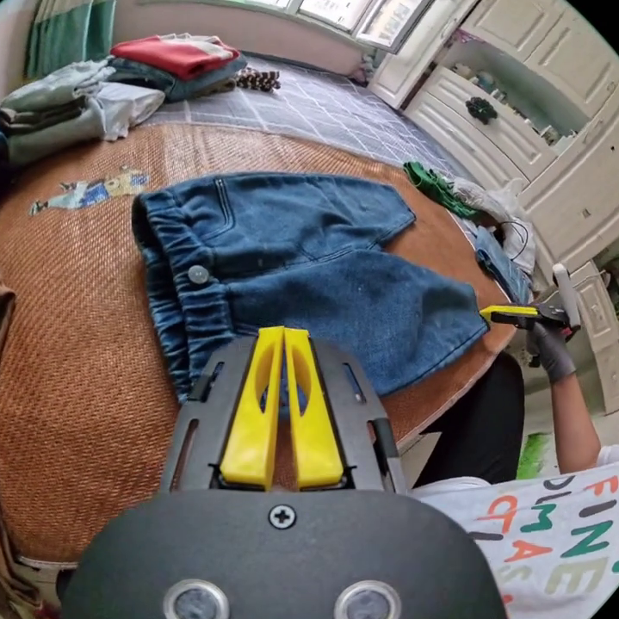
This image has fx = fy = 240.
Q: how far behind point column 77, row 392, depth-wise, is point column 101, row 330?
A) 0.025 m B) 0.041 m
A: B)
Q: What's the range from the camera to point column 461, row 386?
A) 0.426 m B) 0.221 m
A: A)
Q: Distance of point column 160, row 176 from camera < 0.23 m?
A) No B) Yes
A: A)
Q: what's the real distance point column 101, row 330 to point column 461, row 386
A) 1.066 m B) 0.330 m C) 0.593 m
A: C)
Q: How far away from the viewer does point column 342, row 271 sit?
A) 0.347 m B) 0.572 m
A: A)
